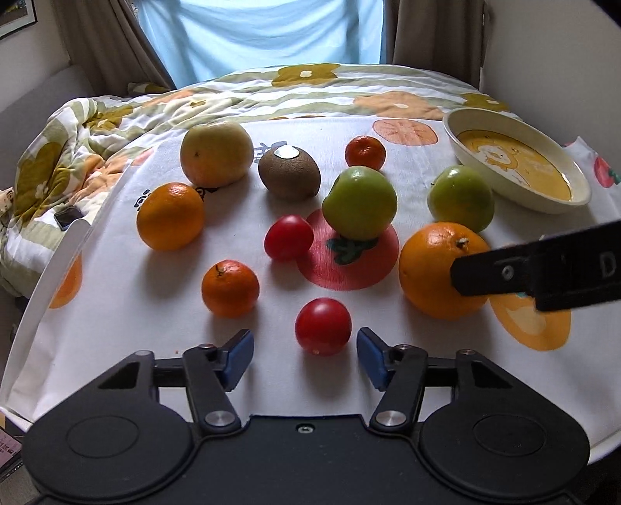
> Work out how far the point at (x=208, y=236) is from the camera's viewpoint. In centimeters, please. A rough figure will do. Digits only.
23
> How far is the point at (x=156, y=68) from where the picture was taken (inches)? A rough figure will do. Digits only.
46
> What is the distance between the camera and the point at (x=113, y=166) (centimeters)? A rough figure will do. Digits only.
75
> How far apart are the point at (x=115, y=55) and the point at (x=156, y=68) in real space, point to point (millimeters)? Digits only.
290
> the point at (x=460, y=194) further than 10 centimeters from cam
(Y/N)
Y
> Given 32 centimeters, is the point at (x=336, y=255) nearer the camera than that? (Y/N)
Y
